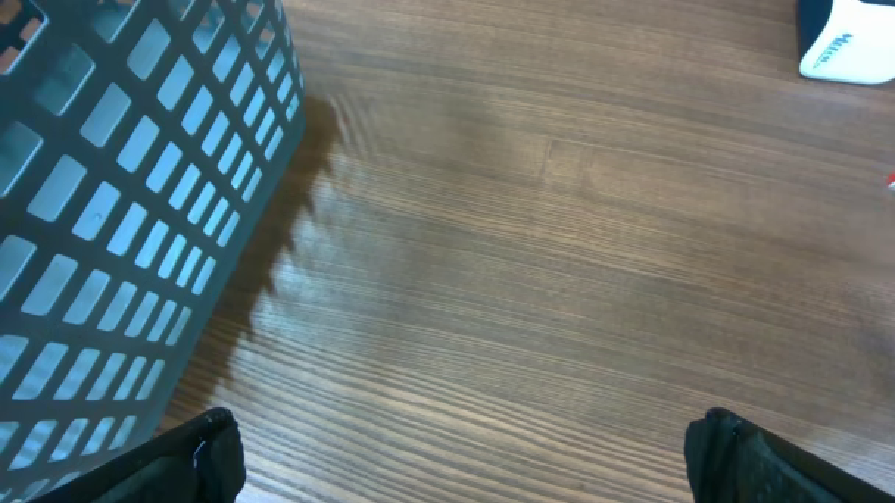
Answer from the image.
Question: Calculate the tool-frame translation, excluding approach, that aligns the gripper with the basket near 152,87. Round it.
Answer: 15 cm to the left; 5 cm up

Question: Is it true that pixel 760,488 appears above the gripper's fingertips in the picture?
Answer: no

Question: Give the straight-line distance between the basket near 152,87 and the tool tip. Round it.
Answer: 23 cm

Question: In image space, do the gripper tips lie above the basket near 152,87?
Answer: no

